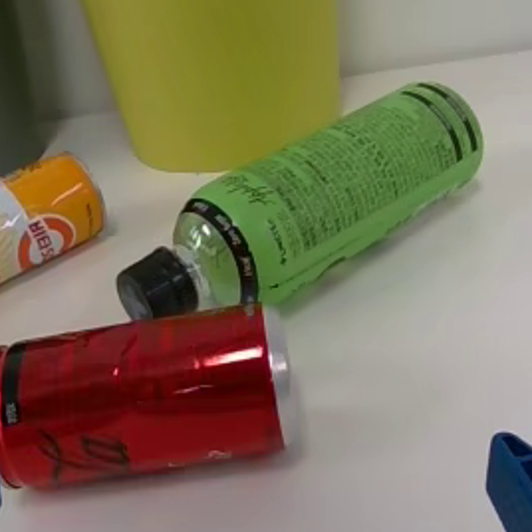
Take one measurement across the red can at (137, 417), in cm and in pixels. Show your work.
Physical size ≈ 5.0 cm
Edge pixels: (123, 325), (146, 470)
Size in pixels = √((146 - 123)² + (470 - 325)²) = 147 px
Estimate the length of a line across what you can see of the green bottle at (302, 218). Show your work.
Physical size ≈ 5.6 cm
Edge pixels: (269, 157), (328, 265)
Size in pixels = √((328 - 269)² + (265 - 157)²) = 123 px
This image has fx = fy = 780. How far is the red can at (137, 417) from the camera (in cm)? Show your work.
Distance = focal length × physical size / size in pixels = 780 × 5.0 / 147 = 26.5 cm
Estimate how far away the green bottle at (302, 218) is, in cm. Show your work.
Distance = focal length × physical size / size in pixels = 780 × 5.6 / 123 = 35.5 cm
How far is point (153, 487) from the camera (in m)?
0.279
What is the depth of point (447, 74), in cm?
62.3
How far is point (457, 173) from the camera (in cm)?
40.2
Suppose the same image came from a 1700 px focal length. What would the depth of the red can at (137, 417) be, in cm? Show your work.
Distance = focal length × physical size / size in pixels = 1700 × 5.0 / 147 = 57.8 cm
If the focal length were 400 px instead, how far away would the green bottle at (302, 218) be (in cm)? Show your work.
Distance = focal length × physical size / size in pixels = 400 × 5.6 / 123 = 18.2 cm
